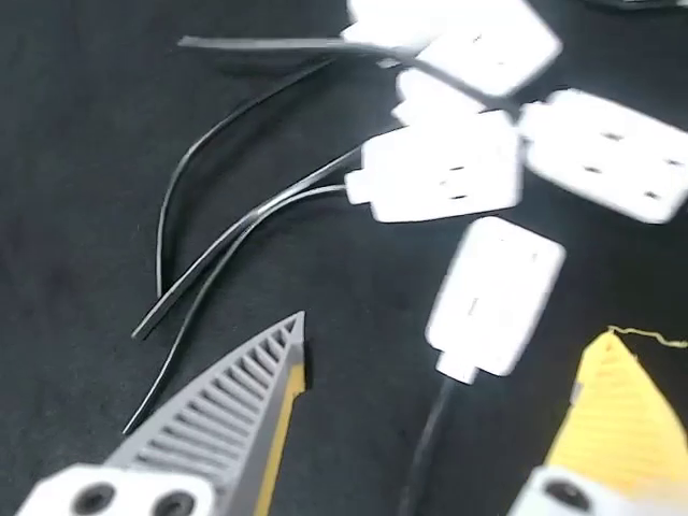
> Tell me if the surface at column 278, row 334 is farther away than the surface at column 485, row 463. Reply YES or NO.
NO
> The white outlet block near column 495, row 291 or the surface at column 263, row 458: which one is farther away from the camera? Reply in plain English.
The more distant is the white outlet block near column 495, row 291.
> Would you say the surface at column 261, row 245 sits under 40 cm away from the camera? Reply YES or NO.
YES
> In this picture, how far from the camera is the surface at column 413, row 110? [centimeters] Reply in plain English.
Depth: 17.5 cm.
